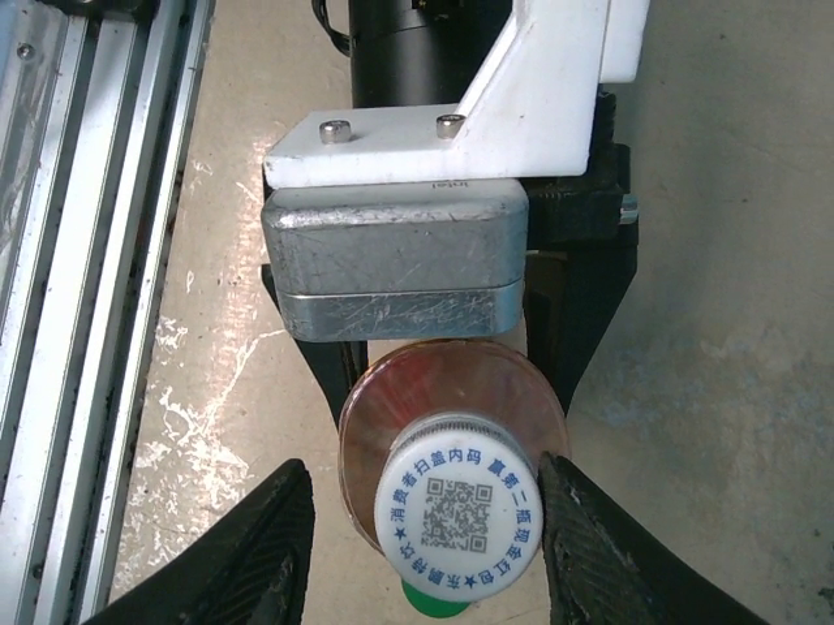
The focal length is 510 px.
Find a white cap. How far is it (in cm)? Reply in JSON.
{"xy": [459, 514], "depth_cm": 8.9}
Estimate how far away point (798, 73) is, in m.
0.284
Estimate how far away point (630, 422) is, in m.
0.270
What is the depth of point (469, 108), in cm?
8.7
